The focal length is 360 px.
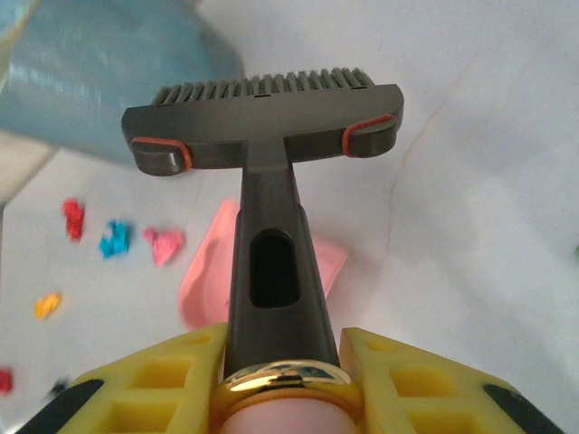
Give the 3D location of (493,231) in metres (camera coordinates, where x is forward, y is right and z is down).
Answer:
(0.268, 0.156, 0.010)

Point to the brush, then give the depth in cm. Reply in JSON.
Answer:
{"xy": [262, 127], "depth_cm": 15.6}

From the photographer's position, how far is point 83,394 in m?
0.061

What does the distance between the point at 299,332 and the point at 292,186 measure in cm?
5.5

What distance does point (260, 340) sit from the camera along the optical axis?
0.242ft

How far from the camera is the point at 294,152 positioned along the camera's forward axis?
152mm

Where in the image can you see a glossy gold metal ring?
(280,374)

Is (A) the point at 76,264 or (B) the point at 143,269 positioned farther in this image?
(A) the point at 76,264

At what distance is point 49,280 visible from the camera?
637 millimetres

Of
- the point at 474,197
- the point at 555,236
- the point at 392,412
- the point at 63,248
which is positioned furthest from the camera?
the point at 63,248

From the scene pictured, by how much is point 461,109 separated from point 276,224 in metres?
0.267

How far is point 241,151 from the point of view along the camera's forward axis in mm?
152

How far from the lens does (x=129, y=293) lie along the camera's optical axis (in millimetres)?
498

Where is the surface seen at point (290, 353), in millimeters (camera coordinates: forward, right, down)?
(70, 1, 27)

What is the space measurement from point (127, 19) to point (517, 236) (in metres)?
0.367

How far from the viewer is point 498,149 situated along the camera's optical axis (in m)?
0.277

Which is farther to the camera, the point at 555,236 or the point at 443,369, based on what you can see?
the point at 555,236

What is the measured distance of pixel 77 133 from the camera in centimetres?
35.4

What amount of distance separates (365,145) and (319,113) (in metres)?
0.027
